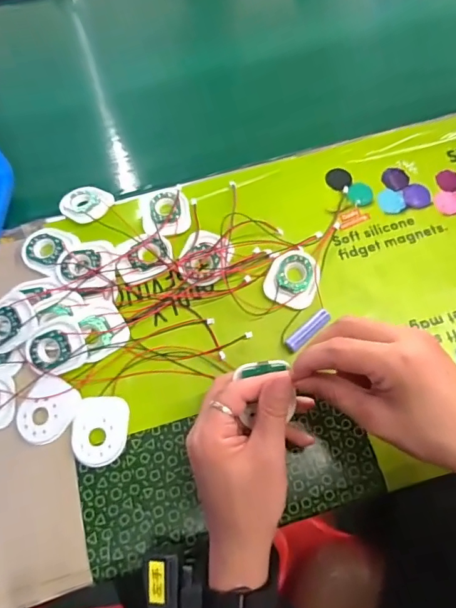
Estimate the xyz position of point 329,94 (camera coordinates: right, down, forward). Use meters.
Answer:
(0.232, -0.480, 0.998)

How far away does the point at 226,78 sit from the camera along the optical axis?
1.019 meters

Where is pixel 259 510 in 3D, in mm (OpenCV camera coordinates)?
(21, 142, 311)

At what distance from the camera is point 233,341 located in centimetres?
41.6

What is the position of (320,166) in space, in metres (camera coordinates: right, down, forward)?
(0.103, -0.154, 0.488)

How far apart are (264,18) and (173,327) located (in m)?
0.836

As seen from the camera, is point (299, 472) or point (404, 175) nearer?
point (299, 472)

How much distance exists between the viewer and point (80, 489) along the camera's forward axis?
15.03 inches

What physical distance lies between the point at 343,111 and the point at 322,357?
0.873m

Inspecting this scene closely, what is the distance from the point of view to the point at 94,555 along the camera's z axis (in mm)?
365

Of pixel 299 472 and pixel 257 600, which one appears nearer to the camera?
pixel 257 600

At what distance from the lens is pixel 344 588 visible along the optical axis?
0.562 m

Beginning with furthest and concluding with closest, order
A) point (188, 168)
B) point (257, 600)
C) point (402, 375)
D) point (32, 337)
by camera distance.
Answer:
1. point (188, 168)
2. point (32, 337)
3. point (257, 600)
4. point (402, 375)

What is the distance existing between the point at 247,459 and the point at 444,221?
0.325 m

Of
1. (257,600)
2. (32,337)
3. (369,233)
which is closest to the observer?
(257,600)

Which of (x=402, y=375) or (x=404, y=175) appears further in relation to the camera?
(x=404, y=175)

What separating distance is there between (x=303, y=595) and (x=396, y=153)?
0.545 metres

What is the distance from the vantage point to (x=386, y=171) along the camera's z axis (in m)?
0.482

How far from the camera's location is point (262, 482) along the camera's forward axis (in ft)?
1.028

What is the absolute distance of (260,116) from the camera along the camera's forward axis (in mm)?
1052

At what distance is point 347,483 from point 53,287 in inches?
12.78

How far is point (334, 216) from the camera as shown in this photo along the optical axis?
1.521 feet
